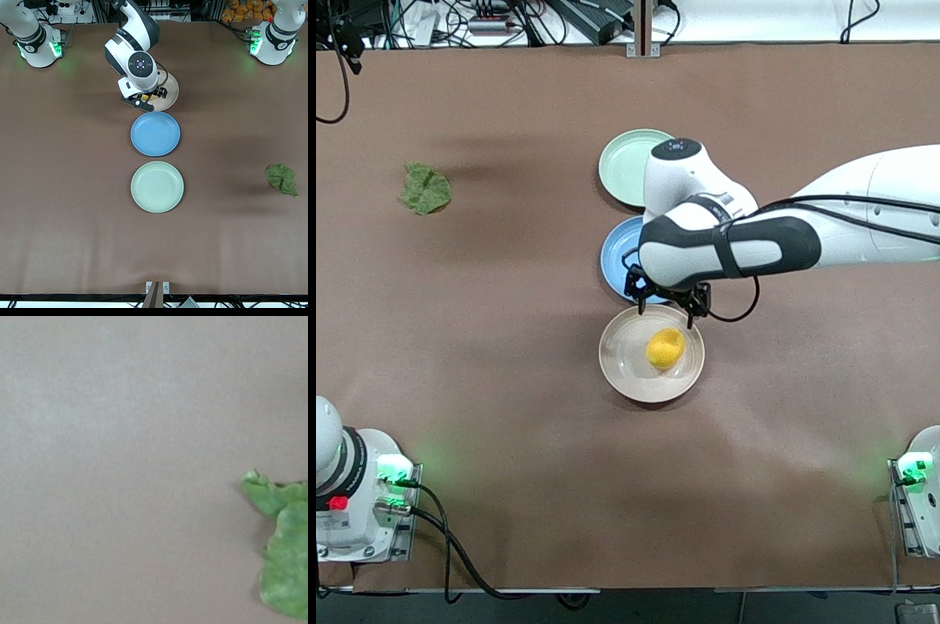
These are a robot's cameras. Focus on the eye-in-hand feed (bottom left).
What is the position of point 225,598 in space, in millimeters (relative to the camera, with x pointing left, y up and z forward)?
(-56, -100, 442)

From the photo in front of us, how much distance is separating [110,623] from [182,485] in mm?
126

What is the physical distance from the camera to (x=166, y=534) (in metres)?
0.443

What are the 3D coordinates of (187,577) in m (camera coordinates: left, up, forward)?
(-0.027, -0.084, 0.445)

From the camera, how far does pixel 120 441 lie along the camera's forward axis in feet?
1.441

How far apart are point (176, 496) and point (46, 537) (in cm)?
10.8

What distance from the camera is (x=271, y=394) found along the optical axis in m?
0.415

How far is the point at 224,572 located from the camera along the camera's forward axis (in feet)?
1.442

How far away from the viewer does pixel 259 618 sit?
440 millimetres

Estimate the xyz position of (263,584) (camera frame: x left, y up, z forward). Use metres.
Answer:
(-0.084, -0.088, 0.433)

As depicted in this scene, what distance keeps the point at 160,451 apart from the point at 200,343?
85 mm

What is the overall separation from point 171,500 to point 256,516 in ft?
0.218

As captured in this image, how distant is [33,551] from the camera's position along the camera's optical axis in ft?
1.520

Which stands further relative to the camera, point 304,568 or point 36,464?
point 36,464

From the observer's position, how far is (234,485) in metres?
0.429

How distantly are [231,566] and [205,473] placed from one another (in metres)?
0.075

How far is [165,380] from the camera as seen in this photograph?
0.427 m

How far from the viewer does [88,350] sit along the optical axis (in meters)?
0.434

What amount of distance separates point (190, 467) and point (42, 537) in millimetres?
129
